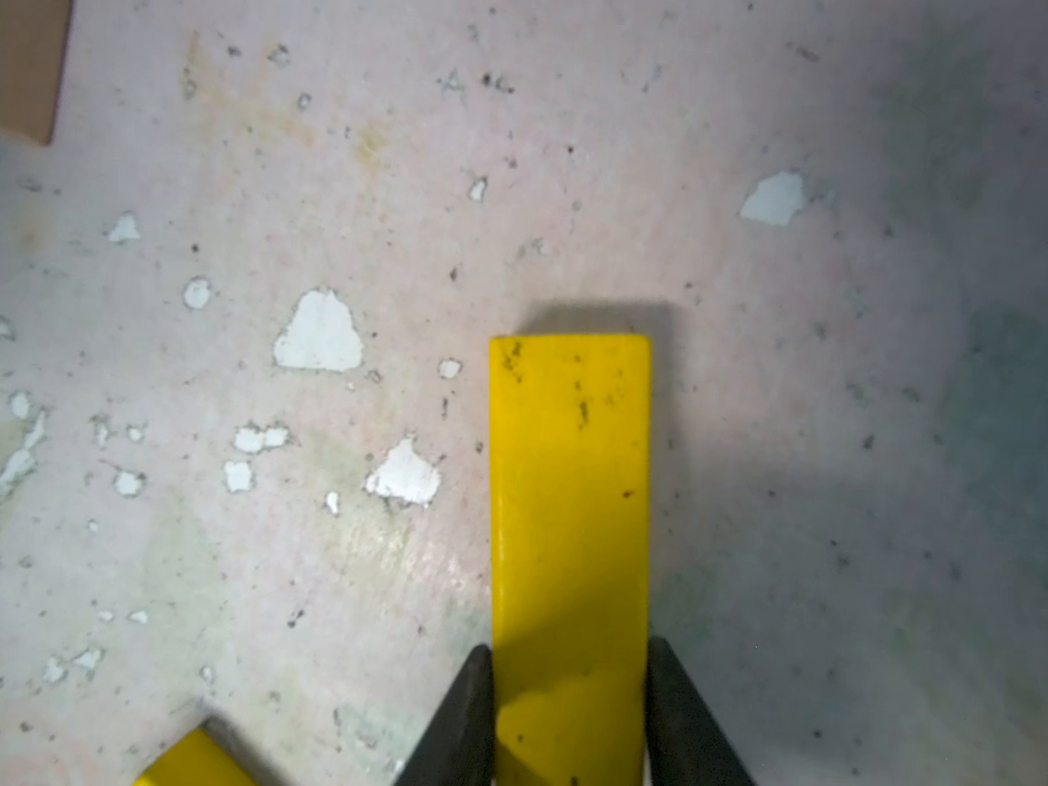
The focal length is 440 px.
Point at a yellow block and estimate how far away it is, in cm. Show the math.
Location: (594, 435)
Endpoints: (492, 560), (647, 560)
Size in the image = 647 - 492 = 155 px
Physical size ≈ 2.8 cm
Depth = focal length * physical size / size in the image = 440 * 2.8 / 155 = 7.9 cm
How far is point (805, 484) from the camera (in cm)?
9.1
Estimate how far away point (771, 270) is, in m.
0.089
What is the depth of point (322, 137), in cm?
9.9
